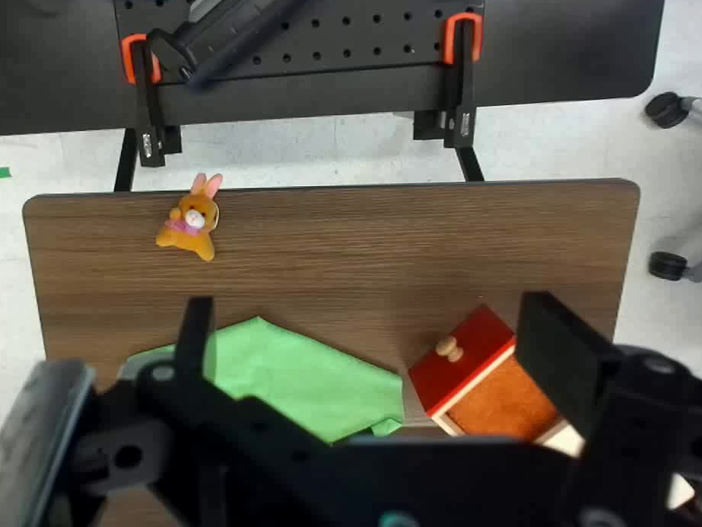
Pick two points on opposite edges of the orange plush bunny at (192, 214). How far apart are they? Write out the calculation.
Actual size ≈ 4.8 cm
Opposite edges: (170, 212), (218, 218)
Size in the image = √((218 - 170)² + (218 - 212)²) = 48 px
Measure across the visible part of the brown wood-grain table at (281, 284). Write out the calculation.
Actual size ≈ 64.5 cm
Opposite edges: (36, 294), (625, 271)
Size in the image = √((625 - 36)² + (294 - 271)²) = 589 px
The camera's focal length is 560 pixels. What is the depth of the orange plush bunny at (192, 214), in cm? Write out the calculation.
Distance = focal length · actual size / size in the image = 560 · 4.8 / 48 = 56.0 cm
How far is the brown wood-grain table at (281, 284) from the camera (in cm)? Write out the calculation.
Distance = focal length · actual size / size in the image = 560 · 64.5 / 589 = 61.3 cm
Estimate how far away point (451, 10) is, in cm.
48.0
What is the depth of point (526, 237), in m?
0.60
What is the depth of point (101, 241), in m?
0.58
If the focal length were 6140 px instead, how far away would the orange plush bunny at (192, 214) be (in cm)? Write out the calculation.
Distance = focal length · actual size / size in the image = 6140 · 4.8 / 48 = 614.0 cm
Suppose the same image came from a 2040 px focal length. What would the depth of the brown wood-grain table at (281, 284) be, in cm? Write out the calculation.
Distance = focal length · actual size / size in the image = 2040 · 64.5 / 589 = 223.4 cm
